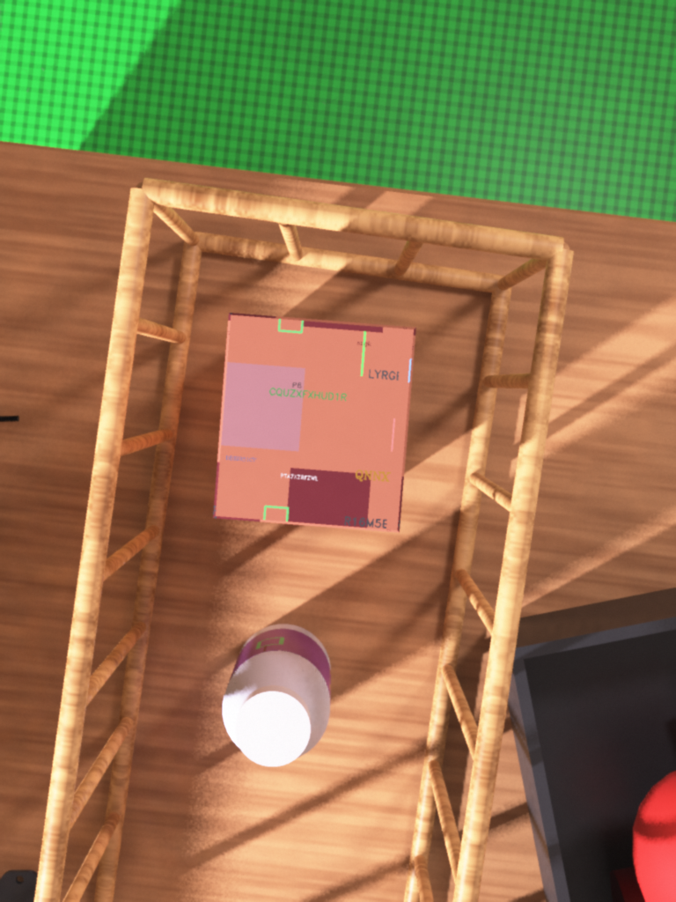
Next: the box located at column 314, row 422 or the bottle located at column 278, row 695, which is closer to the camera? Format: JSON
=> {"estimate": "box"}
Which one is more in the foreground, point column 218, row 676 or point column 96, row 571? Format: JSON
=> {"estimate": "point column 96, row 571"}
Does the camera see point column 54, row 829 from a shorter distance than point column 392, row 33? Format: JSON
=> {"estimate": true}
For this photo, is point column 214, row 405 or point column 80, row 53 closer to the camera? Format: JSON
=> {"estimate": "point column 214, row 405"}
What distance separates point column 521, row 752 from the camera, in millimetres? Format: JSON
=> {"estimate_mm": 736}
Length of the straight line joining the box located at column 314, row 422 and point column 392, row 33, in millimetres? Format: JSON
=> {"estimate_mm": 1125}
